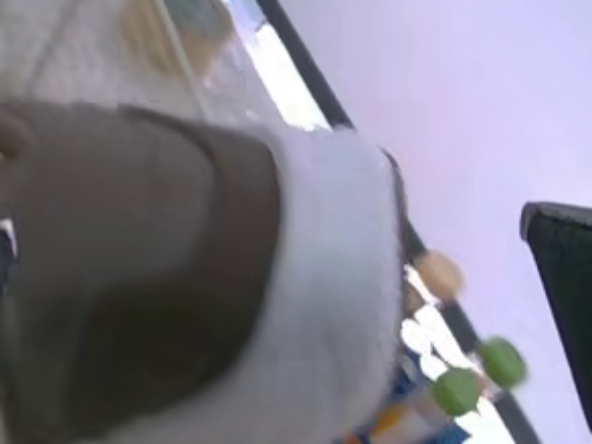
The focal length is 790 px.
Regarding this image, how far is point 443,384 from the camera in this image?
473 millimetres

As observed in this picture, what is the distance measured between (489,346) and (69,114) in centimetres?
40.4

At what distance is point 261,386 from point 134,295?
0.117ft

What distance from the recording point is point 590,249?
0.299ft

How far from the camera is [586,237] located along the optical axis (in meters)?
0.09

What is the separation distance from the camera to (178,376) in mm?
179

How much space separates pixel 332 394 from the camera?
18.3cm

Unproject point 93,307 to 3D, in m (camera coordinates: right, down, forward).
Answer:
(-0.045, 0.019, 0.172)

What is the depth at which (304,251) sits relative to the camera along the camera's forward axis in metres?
0.18

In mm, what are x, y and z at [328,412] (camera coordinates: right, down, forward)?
(7, 44, 185)

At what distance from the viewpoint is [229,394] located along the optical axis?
0.18 metres

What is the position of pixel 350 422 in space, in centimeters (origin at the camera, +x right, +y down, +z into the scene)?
(1.3, 4.8, 19.0)

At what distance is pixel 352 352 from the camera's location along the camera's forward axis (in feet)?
0.59

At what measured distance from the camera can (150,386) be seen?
182 mm
